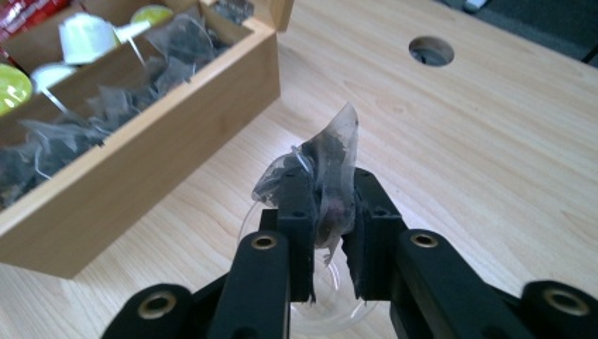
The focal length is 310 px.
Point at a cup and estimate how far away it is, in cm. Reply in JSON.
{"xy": [88, 38], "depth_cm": 23.9}
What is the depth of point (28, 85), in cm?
22.5
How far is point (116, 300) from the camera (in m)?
0.213
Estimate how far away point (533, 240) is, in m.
0.237
